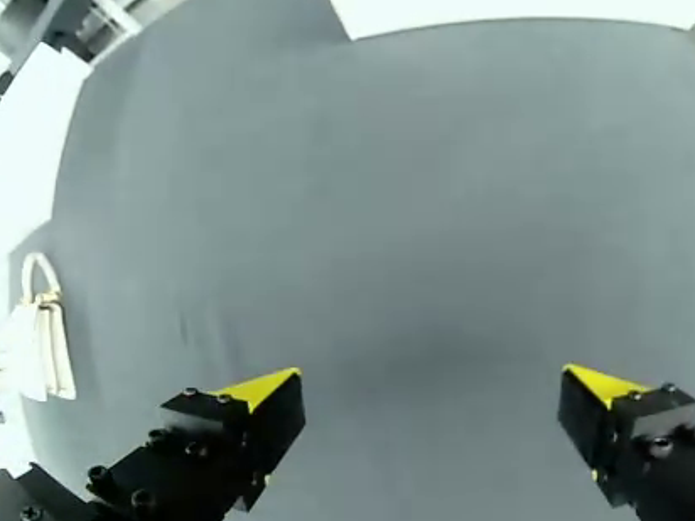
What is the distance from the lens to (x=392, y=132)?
0.272m

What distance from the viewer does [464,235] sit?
0.242m

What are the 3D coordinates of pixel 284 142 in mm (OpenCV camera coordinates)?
(-60, -103, 304)

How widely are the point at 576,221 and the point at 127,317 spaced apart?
44.2cm

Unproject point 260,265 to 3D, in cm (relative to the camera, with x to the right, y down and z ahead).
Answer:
(-7.3, 0.5, 29.2)

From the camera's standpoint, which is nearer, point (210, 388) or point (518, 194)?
point (518, 194)

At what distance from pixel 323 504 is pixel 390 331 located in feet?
0.534

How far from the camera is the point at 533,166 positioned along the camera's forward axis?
0.232m

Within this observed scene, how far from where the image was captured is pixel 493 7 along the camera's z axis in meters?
0.244

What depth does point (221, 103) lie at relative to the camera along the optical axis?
1.121 ft

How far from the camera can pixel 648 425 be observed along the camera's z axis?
5.1 centimetres

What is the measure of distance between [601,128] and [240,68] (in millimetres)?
364

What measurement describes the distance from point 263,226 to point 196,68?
0.251 m

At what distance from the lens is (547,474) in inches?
7.73

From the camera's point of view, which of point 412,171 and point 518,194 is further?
point 412,171

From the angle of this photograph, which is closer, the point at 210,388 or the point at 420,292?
the point at 420,292

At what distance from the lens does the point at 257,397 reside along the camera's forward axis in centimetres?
10.0

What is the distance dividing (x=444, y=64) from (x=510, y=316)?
0.708 feet

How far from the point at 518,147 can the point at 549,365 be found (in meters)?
0.164

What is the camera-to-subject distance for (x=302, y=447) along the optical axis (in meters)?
0.259

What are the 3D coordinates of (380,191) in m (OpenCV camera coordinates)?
(0.024, -0.052, 0.268)
